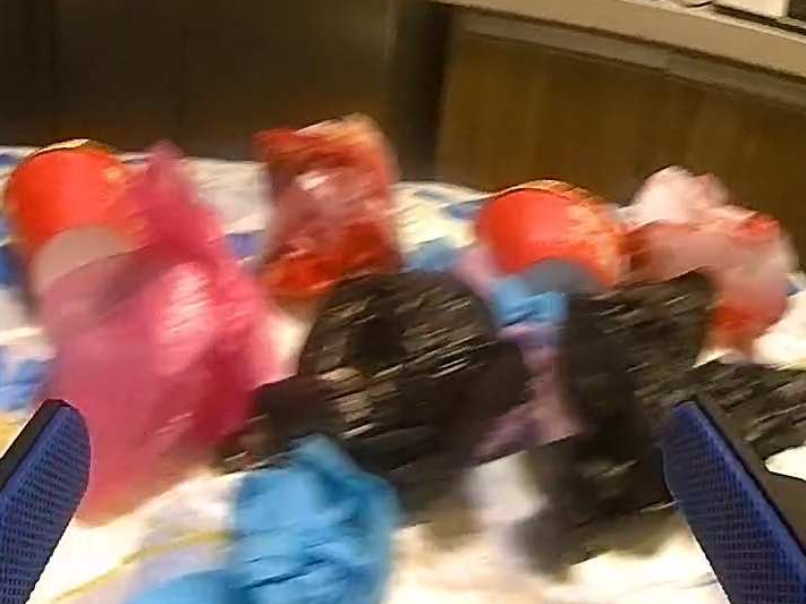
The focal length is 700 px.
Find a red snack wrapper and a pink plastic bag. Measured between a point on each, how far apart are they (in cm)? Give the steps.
Red snack wrapper: at (332, 173), depth ≈ 33.9 cm
Pink plastic bag: at (162, 347), depth ≈ 20.0 cm
Offset in the image plane ≈ 7.4 cm
Depth offset = 33.9 − 20.0 = 13.9 cm
Total distance = √(offset in the image plane² + depth offset²) = √(7.4² + 13.9²) = 15.7 cm
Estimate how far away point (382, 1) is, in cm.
88.7
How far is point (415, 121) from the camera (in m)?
1.01
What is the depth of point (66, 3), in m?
1.15
